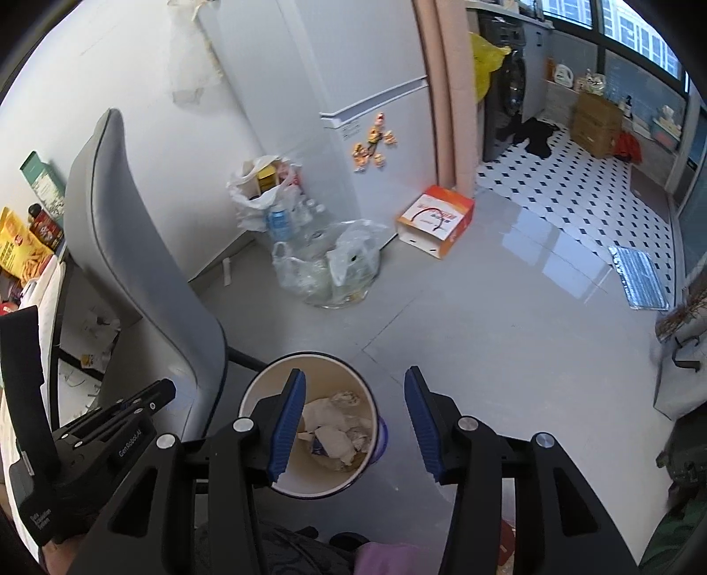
Depth reading at point x=237, y=320?
=> 104.6 cm
depth from camera for point x=361, y=455
=> 54.4 cm
Find the depth of point x=315, y=469.
=> 52.6 cm
How much larger is the depth of point x=274, y=150 than that of point x=420, y=81?
=> 26.3 cm
